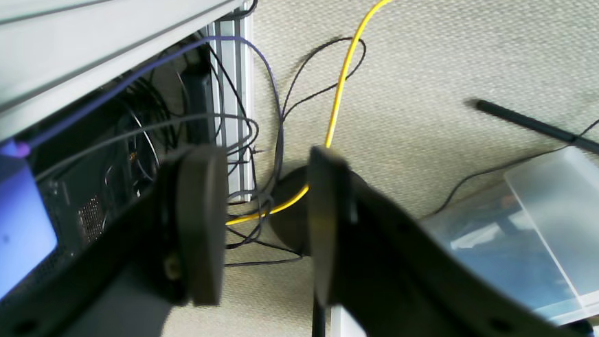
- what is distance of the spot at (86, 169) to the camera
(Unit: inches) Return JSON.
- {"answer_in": 17.6}
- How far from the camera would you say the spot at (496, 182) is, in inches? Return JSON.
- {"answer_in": 25.7}
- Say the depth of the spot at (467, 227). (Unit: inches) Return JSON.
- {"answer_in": 25.0}
